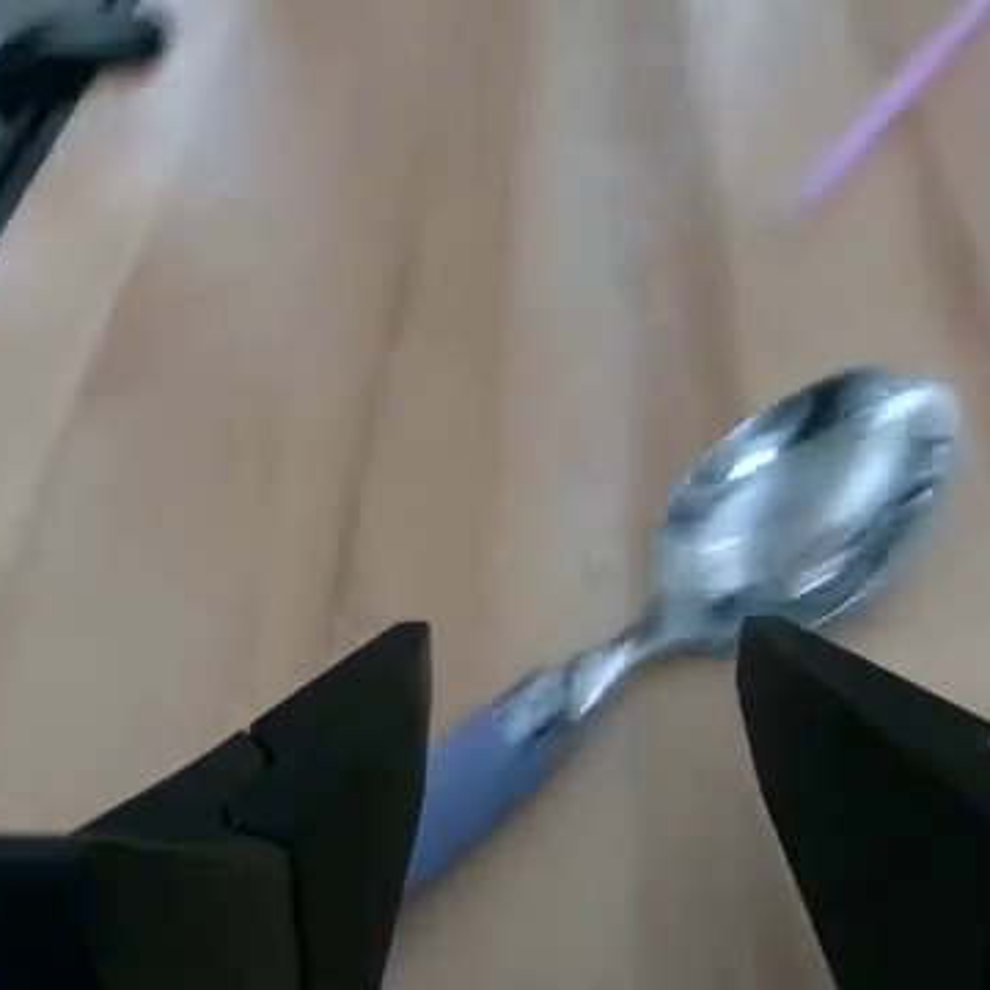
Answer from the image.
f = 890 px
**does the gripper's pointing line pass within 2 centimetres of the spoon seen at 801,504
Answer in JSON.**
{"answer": false}

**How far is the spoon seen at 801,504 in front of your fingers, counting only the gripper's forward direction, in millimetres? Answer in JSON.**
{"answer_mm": 34}

